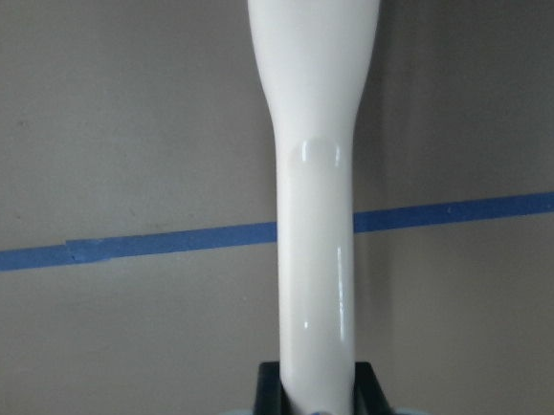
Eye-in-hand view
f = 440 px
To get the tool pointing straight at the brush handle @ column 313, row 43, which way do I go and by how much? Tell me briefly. Move the gripper 0.3 centimetres to the left and 11.6 centimetres up.
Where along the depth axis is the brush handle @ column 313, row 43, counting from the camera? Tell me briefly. The camera is 13.1 centimetres from the brush handle @ column 313, row 43.
